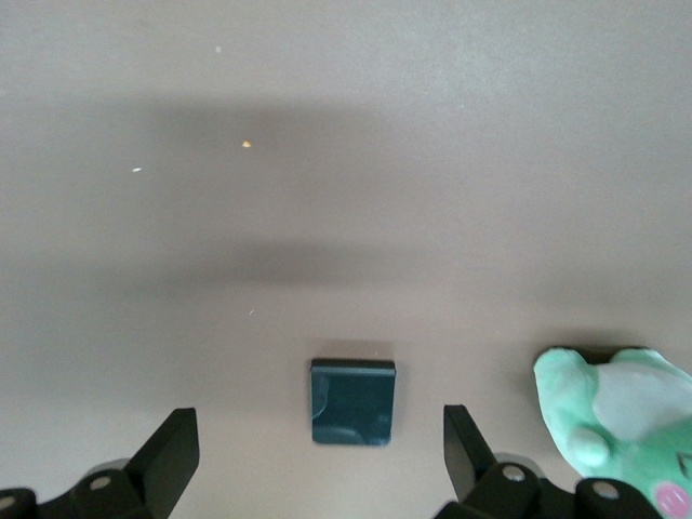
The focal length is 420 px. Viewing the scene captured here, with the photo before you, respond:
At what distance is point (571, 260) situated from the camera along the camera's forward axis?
0.320 meters

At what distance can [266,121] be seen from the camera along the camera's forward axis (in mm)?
287

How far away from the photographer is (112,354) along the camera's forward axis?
36.1 cm

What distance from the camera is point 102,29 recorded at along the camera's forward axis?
0.268m

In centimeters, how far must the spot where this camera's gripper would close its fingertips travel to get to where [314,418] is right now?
22.0

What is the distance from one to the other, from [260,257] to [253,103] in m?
0.113

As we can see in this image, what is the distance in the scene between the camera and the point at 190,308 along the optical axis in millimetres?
343

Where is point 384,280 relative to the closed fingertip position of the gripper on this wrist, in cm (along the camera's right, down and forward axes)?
(3.9, -4.5, 16.6)

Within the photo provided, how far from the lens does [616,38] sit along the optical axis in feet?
0.865

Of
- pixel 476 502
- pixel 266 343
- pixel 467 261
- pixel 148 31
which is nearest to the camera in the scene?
pixel 476 502

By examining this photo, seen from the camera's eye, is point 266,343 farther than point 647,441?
Yes

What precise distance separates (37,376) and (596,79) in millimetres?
506

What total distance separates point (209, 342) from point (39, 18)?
25.4 centimetres

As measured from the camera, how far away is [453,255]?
1.053 feet

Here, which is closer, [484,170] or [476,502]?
[476,502]

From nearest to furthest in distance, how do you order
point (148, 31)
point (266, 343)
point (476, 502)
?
point (476, 502) → point (148, 31) → point (266, 343)

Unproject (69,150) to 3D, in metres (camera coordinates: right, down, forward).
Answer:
(-0.200, -0.079, 0.297)

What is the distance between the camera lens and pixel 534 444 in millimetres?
389

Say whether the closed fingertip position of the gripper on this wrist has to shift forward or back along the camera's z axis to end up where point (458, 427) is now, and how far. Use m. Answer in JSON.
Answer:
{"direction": "back", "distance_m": 0.035}

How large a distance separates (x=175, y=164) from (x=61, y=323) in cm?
17.9

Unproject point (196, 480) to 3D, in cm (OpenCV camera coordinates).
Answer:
(-15.3, 22.0, 41.6)

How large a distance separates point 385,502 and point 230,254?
298 millimetres

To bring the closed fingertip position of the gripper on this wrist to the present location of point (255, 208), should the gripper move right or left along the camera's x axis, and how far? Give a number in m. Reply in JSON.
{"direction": "left", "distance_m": 0.058}

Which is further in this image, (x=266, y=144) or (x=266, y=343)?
(x=266, y=343)

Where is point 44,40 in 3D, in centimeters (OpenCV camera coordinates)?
(-19.8, -14.4, 27.1)

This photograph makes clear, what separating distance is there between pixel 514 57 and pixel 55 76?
305 millimetres

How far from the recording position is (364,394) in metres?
0.355
